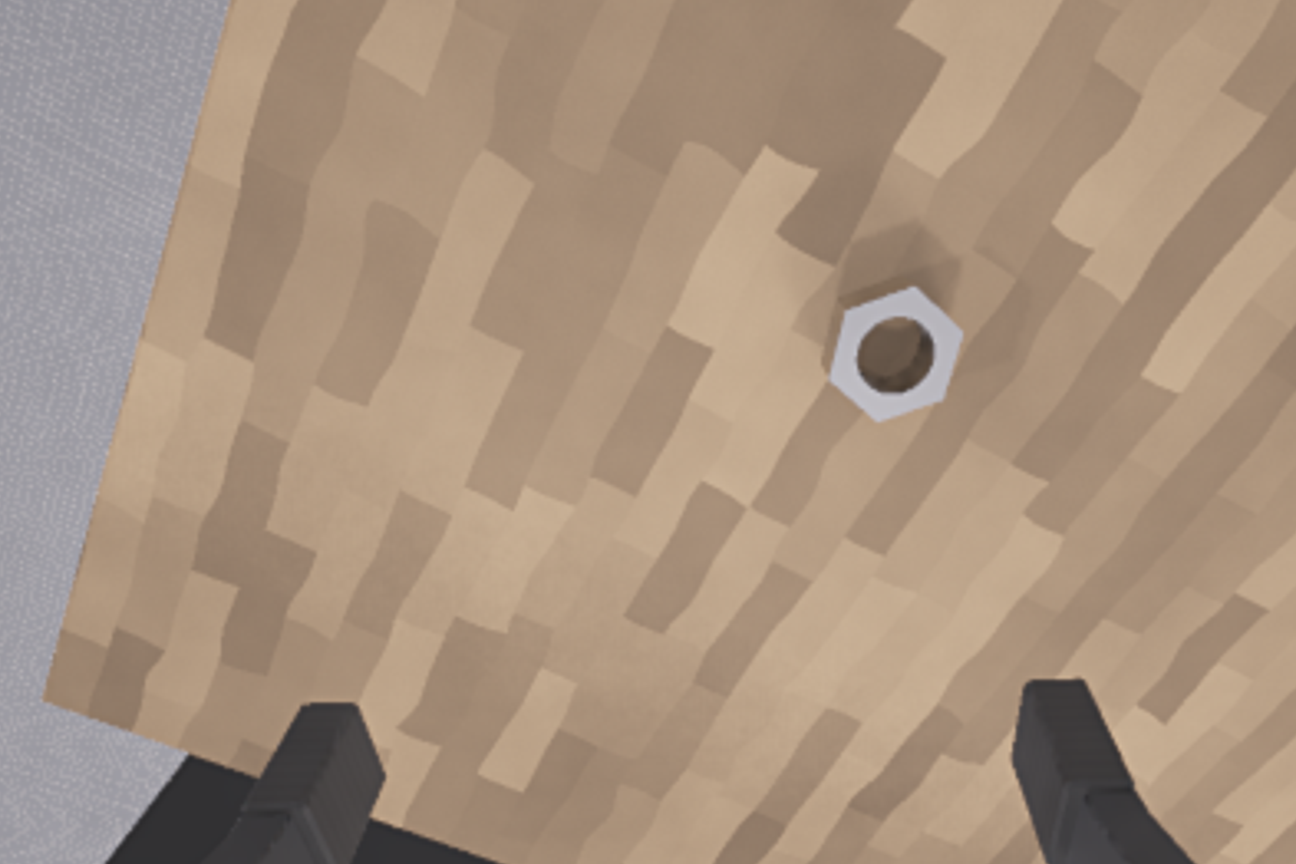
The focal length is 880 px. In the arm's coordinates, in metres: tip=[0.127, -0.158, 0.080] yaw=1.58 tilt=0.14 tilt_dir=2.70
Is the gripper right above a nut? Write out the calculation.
Nut: at (911, 377)
Going straight down, the gripper lands at: (687, 383)
Error right in the image ≈ 0.063 m
Error up in the image ≈ 0.000 m
Image right, in the arm's axes = (cos(yaw), sin(yaw)) = (cos(1.58), sin(1.58)) = (-0.009, 1.000)
Image up, in the arm's axes = (-sin(yaw), cos(yaw)) = (-1.000, -0.009)
Move = error right * image right + error up * image up = 0.063 * (-0.009, 1.000) + 0.000 * (-1.000, -0.009) = (-0.001, 0.063) m
Goal = tip + move = (0.127, -0.158) + (-0.001, 0.063) = (0.126, -0.095) m
Distance to move = sqrt((-0.001)^2 + 0.063^2) = 0.063 m
Lined up (within 0.02 m)? 0.063 >= 0.02, so no
